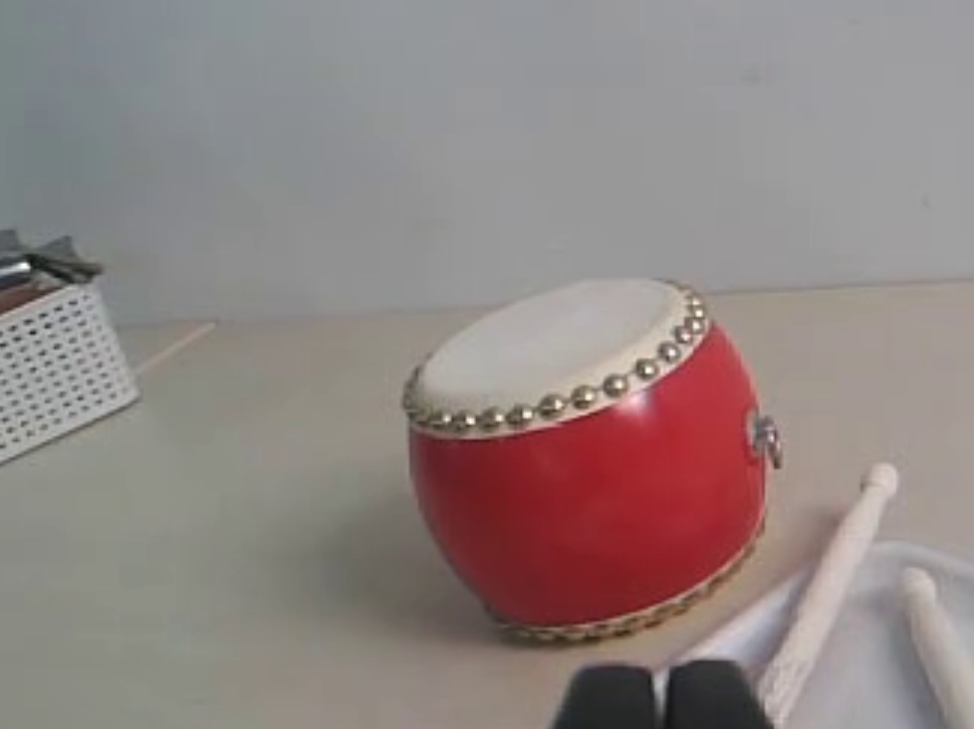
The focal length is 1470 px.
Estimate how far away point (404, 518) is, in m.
0.715
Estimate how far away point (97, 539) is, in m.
0.812
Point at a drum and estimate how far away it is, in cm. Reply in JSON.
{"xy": [590, 434], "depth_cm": 51.4}
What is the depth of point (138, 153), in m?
1.105
